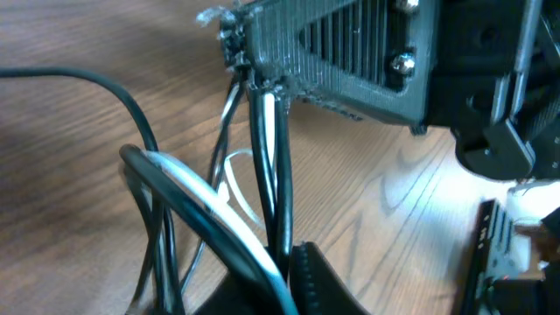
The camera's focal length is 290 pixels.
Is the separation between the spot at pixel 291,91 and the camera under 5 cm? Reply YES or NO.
NO.

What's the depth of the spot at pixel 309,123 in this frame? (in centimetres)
Estimated at 38.7 cm.

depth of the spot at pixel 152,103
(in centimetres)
Around 28.6 cm.

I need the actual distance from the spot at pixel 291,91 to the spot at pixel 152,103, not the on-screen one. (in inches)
My estimate is 9.6 in.

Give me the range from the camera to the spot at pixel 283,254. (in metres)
Close to 0.078 m.

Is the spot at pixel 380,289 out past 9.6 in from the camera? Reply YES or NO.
YES.

